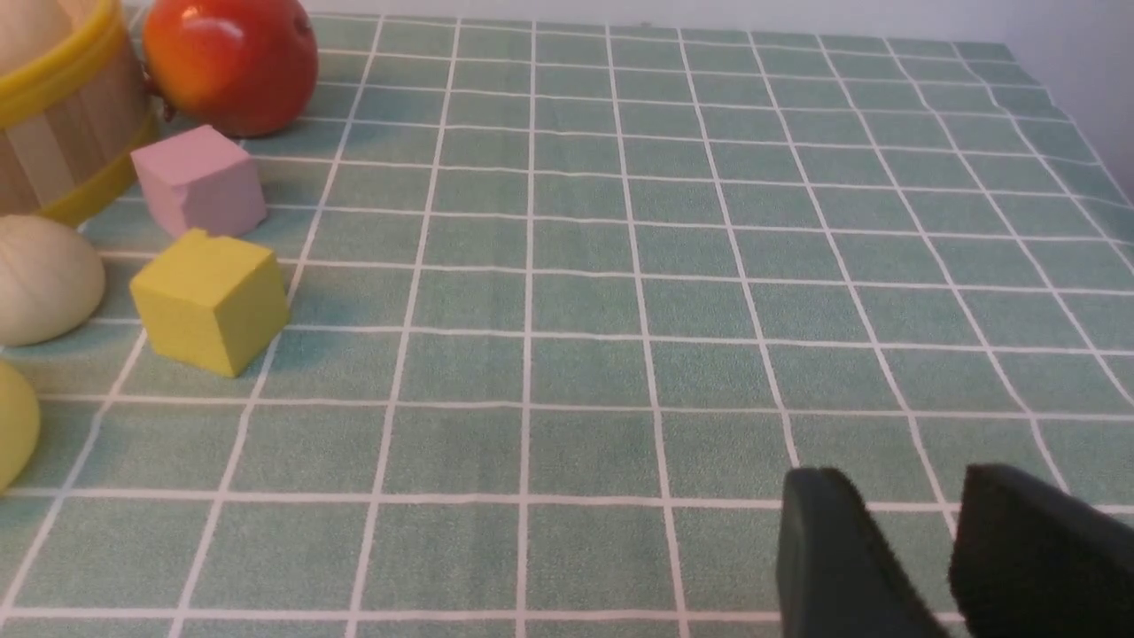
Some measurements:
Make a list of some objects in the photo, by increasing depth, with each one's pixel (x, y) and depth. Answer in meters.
1. yellow round object: [19, 408], 0.247 m
2. yellow cube: [207, 303], 0.270 m
3. beige round object: [52, 279], 0.285 m
4. pink cube: [198, 177], 0.321 m
5. wooden bowl: [72, 117], 0.329 m
6. red apple: [239, 68], 0.362 m

